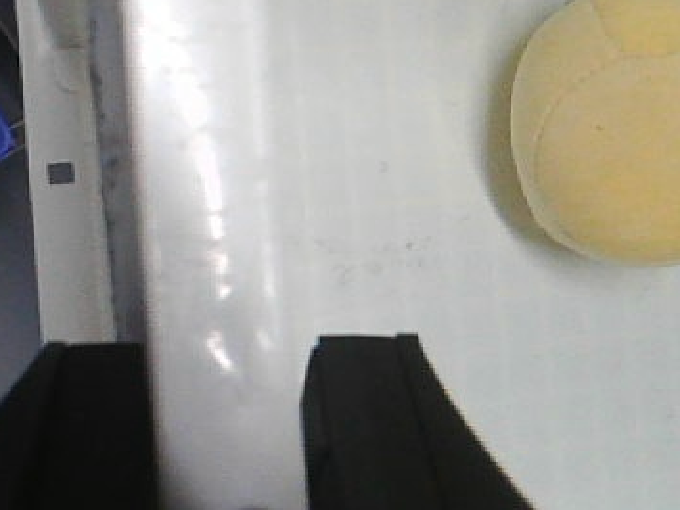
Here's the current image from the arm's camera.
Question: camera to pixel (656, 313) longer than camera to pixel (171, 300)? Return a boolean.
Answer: true

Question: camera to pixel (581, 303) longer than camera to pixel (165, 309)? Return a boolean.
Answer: true

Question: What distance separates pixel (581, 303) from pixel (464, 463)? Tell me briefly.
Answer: Best guess: 0.280 m.

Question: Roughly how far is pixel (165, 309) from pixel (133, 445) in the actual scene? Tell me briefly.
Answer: roughly 0.013 m

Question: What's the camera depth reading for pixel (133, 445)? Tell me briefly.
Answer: 0.087 m, roughly.

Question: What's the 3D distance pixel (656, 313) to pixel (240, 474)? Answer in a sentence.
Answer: It comes to 0.313 m.

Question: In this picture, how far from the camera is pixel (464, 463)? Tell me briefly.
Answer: Close to 0.087 m.

